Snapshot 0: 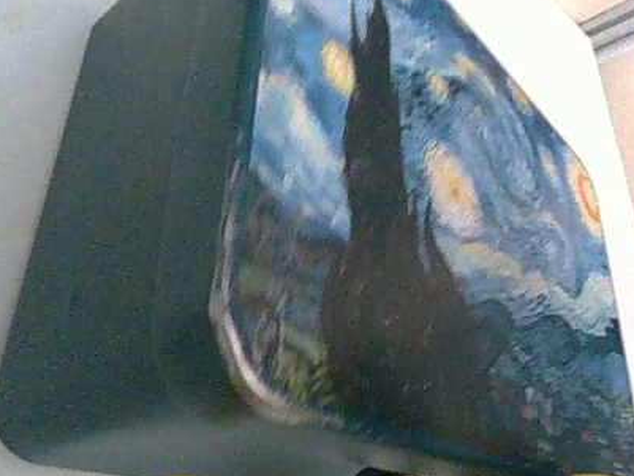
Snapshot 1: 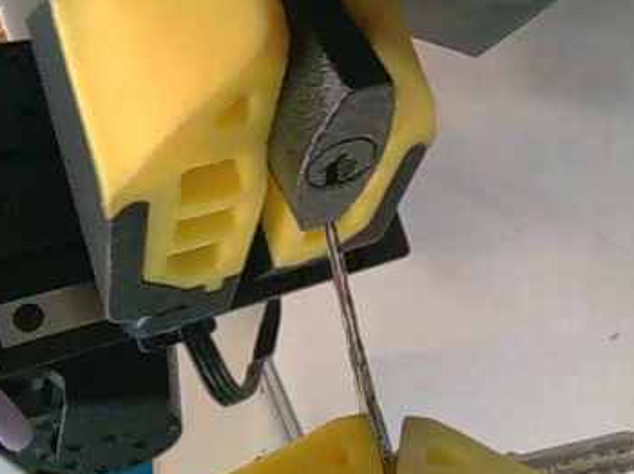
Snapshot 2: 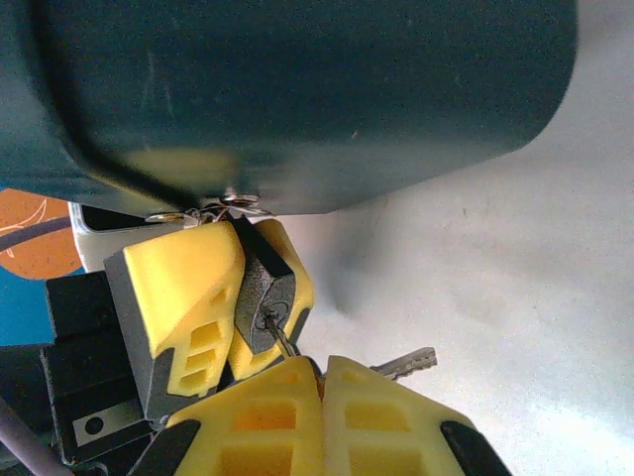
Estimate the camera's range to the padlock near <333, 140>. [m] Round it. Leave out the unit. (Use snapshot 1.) 0.10
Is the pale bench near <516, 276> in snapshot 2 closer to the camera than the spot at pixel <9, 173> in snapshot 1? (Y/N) Y
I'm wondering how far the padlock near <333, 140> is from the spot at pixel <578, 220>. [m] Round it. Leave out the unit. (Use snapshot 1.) 0.13
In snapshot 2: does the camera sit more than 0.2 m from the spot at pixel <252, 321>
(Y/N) N
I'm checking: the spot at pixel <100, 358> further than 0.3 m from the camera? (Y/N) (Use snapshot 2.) N
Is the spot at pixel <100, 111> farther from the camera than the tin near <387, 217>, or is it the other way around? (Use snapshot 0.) spot at pixel <100, 111>
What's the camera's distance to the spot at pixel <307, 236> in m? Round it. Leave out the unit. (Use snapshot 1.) 0.13
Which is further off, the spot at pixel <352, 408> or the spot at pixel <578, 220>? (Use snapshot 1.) spot at pixel <352, 408>
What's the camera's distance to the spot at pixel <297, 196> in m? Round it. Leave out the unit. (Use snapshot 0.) 0.10
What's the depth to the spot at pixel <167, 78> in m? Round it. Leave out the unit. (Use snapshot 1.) 0.09
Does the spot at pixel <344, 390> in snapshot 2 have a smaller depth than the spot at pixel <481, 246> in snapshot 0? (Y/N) Y
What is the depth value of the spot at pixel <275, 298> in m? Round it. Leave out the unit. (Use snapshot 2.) 0.11
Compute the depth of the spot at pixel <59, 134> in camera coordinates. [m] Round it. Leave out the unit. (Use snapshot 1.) 0.12
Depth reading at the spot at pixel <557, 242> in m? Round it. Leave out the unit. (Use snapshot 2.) 0.10
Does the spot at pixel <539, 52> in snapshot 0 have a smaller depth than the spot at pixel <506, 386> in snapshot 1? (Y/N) N
